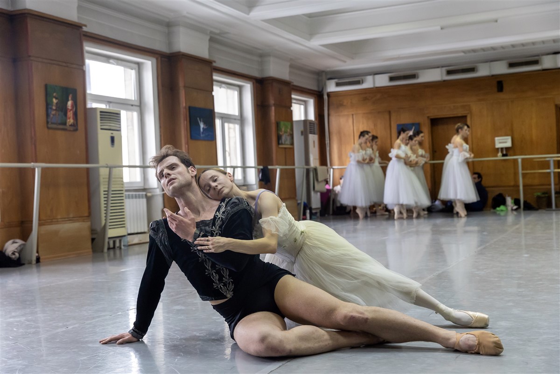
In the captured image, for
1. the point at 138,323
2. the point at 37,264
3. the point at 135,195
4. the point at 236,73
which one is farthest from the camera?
the point at 236,73

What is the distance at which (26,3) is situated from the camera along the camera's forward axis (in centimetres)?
627

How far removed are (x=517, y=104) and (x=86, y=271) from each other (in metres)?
10.1

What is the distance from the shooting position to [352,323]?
222 cm

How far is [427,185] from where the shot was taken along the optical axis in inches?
490

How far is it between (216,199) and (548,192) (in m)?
11.1

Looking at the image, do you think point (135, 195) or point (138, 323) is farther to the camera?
point (135, 195)

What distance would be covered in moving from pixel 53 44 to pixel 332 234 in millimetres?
5105

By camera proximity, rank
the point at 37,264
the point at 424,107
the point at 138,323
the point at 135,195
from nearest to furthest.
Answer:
1. the point at 138,323
2. the point at 37,264
3. the point at 135,195
4. the point at 424,107

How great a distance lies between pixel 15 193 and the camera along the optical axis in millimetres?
6383

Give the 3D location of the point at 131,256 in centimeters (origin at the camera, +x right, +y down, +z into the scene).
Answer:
(-161, 75, 638)

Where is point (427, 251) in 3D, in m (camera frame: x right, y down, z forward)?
(1.37, 0.60, 5.42)

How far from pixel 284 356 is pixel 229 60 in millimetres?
8795

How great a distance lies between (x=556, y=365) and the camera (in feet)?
6.52

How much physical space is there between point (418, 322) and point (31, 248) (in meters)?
5.04

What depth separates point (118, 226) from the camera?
24.4 ft

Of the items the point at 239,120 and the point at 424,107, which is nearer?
the point at 239,120

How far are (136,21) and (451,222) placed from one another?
5.42 metres

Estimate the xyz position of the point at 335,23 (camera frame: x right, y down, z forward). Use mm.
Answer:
(978, -2861, 10266)

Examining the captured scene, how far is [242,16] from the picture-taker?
8.59 m

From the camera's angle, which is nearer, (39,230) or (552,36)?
(39,230)

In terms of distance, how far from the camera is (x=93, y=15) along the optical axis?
7453mm

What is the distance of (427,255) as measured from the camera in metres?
5.16
